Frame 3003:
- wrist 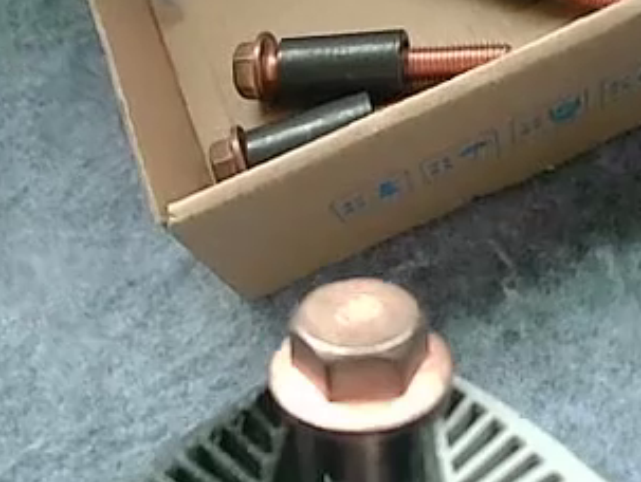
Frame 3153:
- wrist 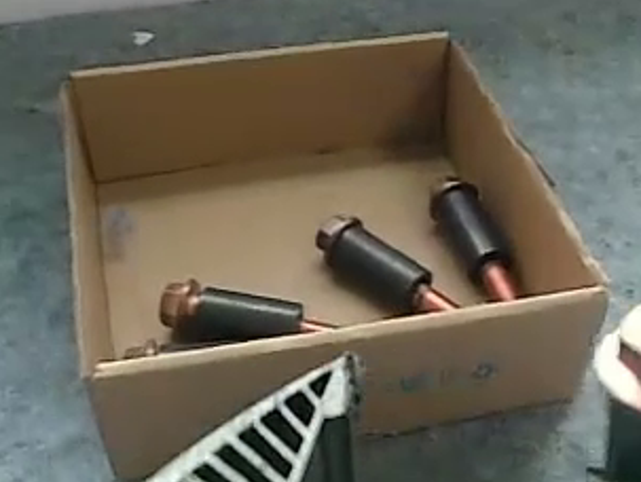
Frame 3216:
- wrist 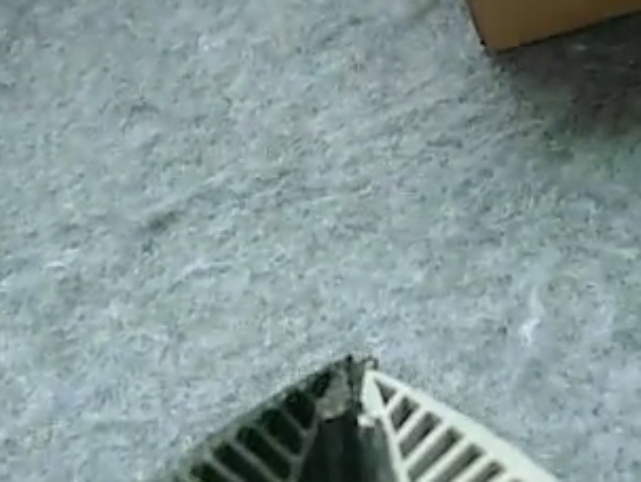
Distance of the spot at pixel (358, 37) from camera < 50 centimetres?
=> yes
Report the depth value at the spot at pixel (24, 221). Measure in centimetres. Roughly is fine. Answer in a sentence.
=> Seen from the camera, the spot at pixel (24, 221) lies at a depth of 24 centimetres.
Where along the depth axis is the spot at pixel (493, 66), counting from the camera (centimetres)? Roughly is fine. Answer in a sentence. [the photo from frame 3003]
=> Seen from the camera, the spot at pixel (493, 66) lies at a depth of 20 centimetres.
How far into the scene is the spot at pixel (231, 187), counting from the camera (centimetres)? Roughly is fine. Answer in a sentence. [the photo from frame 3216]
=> The estimated depth of the spot at pixel (231, 187) from the camera is 22 centimetres.
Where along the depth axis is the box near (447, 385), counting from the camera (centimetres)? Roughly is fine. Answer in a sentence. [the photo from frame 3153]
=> Along the camera's viewing axis, the box near (447, 385) is 29 centimetres out.
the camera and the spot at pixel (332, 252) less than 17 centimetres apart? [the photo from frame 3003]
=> no
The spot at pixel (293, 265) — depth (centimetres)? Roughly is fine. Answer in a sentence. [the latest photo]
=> The camera is separated from the spot at pixel (293, 265) by 20 centimetres.
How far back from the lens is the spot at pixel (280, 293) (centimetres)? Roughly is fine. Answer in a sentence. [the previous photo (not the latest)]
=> Seen from the camera, the spot at pixel (280, 293) lies at a depth of 35 centimetres.
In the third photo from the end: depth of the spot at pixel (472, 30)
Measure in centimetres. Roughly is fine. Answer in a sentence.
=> The spot at pixel (472, 30) is at a depth of 26 centimetres.
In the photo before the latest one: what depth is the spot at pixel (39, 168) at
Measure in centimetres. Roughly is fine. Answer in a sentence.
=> The spot at pixel (39, 168) appears at a camera distance of 41 centimetres.
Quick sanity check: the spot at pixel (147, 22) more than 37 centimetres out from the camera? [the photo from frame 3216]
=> no
